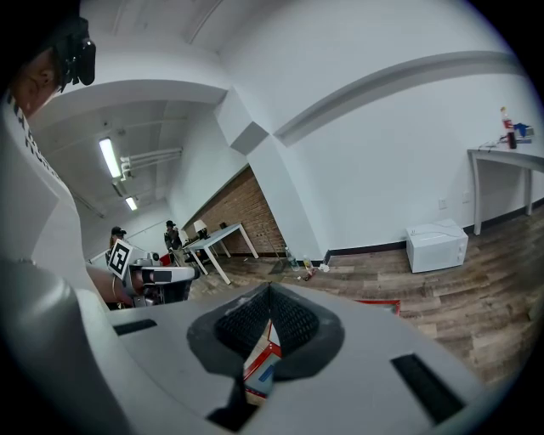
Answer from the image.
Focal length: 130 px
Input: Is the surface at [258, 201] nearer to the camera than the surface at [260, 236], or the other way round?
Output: The surface at [258, 201].
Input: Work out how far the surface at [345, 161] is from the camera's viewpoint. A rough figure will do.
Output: 95 centimetres.
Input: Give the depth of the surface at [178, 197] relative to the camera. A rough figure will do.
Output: 330 centimetres.
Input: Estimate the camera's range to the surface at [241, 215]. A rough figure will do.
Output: 212 centimetres.
